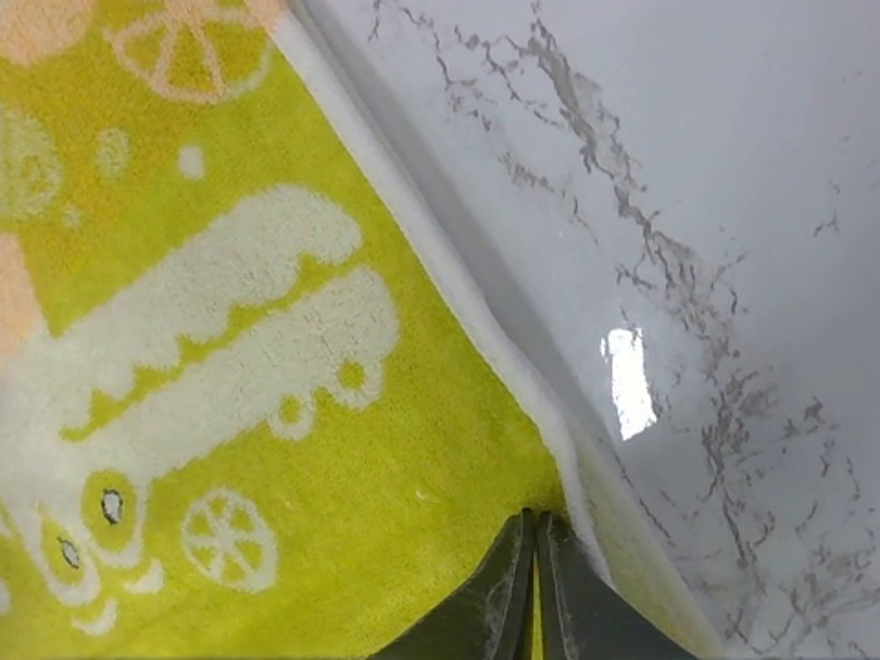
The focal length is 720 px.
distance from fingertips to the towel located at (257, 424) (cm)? 7cm.
